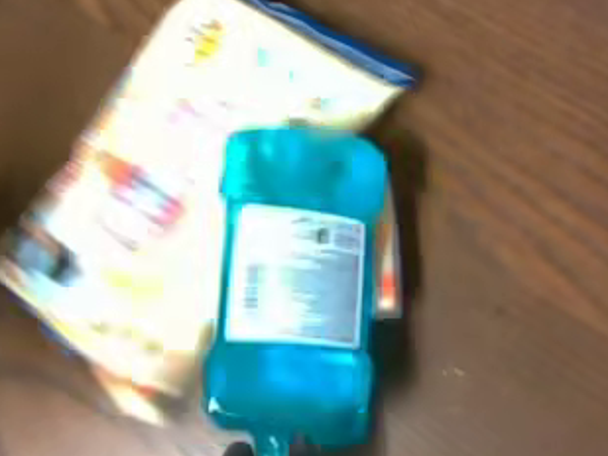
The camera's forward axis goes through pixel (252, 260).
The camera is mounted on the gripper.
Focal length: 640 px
> Suppose the camera sits at the origin with axes x right, y forward, z up. Where, in meters, is the snack packet?
(-0.076, 0.336, 0.000)
> Give the teal mouthwash bottle's coordinates in the camera frame, in meters, with axes x right, y forward, z up.
(0.023, 0.285, 0.039)
> How many meters is the white barcode label from the camera along each axis? The axes are x right, y forward, z up; give signed x, y, z.
(0.018, 0.275, -0.007)
